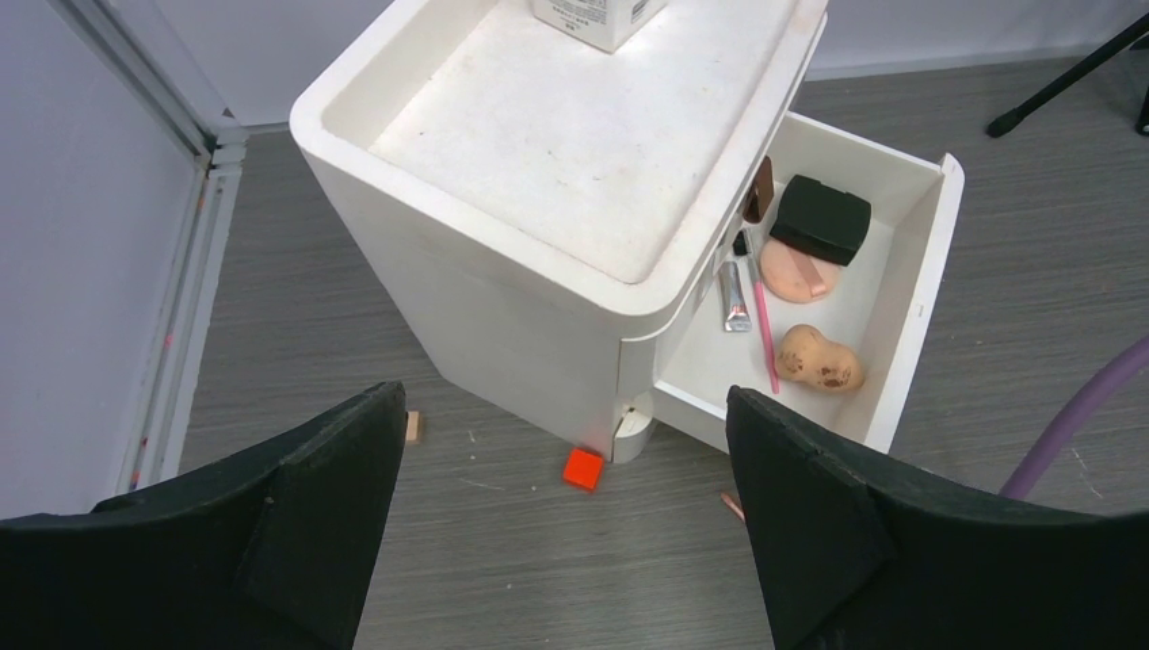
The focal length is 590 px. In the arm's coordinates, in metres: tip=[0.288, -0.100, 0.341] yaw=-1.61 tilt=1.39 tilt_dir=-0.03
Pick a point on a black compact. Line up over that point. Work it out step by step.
Black compact: at (824, 215)
Spot straight below the gripper: (578, 569)
Gap right in the picture ≈ 0.183 m
Gap up in the picture ≈ 0.227 m
Picture right, in the arm's axes = (cos(yaw), sin(yaw)) = (cos(-1.61), sin(-1.61)) = (-0.039, -0.999)
Picture up, in the arm's axes = (-sin(yaw), cos(yaw)) = (0.999, -0.039)
Move = gap right * picture right + gap up * picture up = 0.183 * (-0.039, -0.999) + 0.227 * (0.999, -0.039) = (0.220, -0.192) m
Goal = tip + move = (0.288, -0.100) + (0.220, -0.192) = (0.508, -0.292) m
Length of the move = sqrt(0.220^2 + (-0.192)^2) = 0.292 m
Lined up to begin with (within 0.02 m)? 0.292 >= 0.02, so no
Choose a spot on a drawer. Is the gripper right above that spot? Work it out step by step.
Drawer: at (875, 312)
Spot straight below the gripper: (578, 569)
Gap right in the picture ≈ 0.214 m
Gap up in the picture ≈ 0.159 m
Picture right, in the arm's axes = (cos(yaw), sin(yaw)) = (cos(-1.61), sin(-1.61)) = (-0.039, -0.999)
Picture up, in the arm's axes = (-sin(yaw), cos(yaw)) = (0.999, -0.039)
Move = gap right * picture right + gap up * picture up = 0.214 * (-0.039, -0.999) + 0.159 * (0.999, -0.039) = (0.150, -0.220) m
Goal = tip + move = (0.288, -0.100) + (0.150, -0.220) = (0.438, -0.320) m
Length of the move = sqrt(0.150^2 + (-0.220)^2) = 0.266 m
Lined up (within 0.02 m)? 0.266 >= 0.02, so no
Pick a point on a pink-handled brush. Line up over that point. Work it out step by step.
Pink-handled brush: at (752, 263)
Spot straight below the gripper: (578, 569)
Gap right in the picture ≈ 0.132 m
Gap up in the picture ≈ 0.202 m
Picture right, in the arm's axes = (cos(yaw), sin(yaw)) = (cos(-1.61), sin(-1.61)) = (-0.039, -0.999)
Picture up, in the arm's axes = (-sin(yaw), cos(yaw)) = (0.999, -0.039)
Move = gap right * picture right + gap up * picture up = 0.132 * (-0.039, -0.999) + 0.202 * (0.999, -0.039) = (0.197, -0.140) m
Goal = tip + move = (0.288, -0.100) + (0.197, -0.140) = (0.485, -0.240) m
Length of the move = sqrt(0.197^2 + (-0.140)^2) = 0.242 m
Lined up to begin with (within 0.02 m)? 0.242 >= 0.02, so no
